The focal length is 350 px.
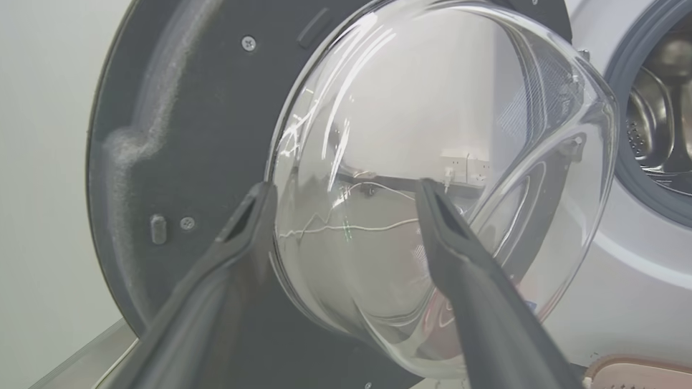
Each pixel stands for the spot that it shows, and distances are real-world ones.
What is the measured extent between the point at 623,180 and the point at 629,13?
0.212m

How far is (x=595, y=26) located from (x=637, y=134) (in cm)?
46.8

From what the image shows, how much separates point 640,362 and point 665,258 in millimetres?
147

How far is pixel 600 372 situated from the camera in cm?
46.9

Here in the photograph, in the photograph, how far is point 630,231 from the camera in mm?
469

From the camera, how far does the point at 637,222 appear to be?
45.9cm

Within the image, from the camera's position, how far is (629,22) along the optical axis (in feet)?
1.204

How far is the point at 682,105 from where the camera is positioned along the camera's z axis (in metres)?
0.647

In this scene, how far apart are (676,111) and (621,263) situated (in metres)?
0.433

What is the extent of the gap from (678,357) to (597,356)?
0.361ft

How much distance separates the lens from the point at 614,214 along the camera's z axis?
46.9 cm

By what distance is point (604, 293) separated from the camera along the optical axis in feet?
1.674

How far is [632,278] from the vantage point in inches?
18.86

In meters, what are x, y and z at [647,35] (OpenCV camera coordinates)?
(0.347, -0.182, 0.364)

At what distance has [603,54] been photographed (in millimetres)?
392

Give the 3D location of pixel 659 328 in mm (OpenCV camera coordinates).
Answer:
(461, 199, 493)

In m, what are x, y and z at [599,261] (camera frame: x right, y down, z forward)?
(0.365, 0.097, 0.491)

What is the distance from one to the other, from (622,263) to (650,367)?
14.2cm
